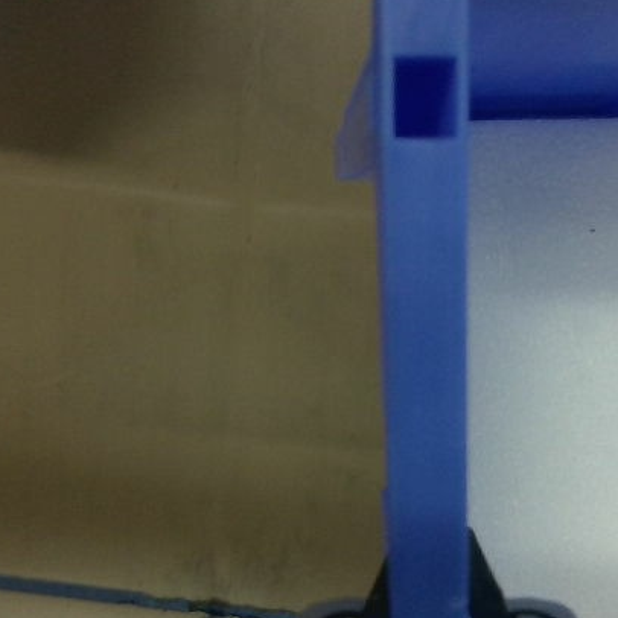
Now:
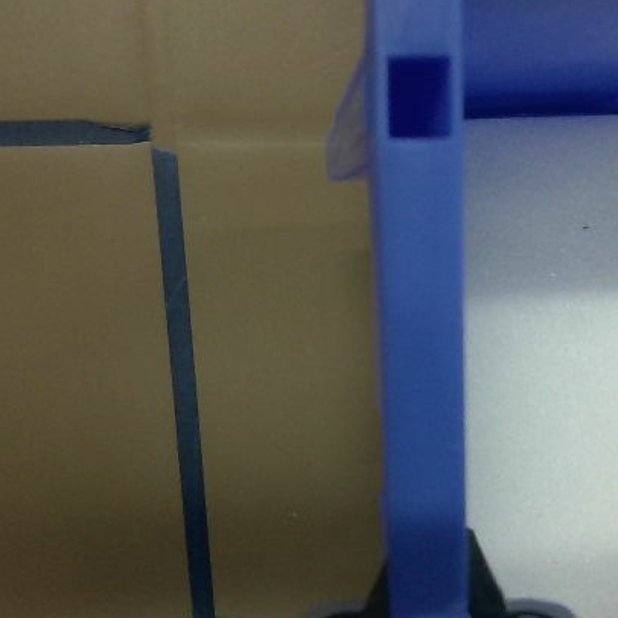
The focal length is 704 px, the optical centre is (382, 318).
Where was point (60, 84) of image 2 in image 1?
out of view
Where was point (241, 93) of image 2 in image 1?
out of view
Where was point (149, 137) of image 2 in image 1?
out of view
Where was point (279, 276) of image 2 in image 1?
out of view
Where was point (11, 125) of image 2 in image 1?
out of view
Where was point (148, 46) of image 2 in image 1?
out of view
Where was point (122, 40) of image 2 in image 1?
out of view
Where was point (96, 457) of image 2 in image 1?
out of view
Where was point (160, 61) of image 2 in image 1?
out of view
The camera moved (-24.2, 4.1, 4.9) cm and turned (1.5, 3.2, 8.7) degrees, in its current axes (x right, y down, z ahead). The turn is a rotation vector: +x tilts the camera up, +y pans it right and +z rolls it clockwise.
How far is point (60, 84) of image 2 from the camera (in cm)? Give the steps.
Same point in image 1: out of view, so can't triangulate
Depth by eye ≈ 28.3 cm
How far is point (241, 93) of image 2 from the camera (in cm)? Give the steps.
Same point in image 1: out of view, so can't triangulate
Depth by eye ≈ 28.7 cm
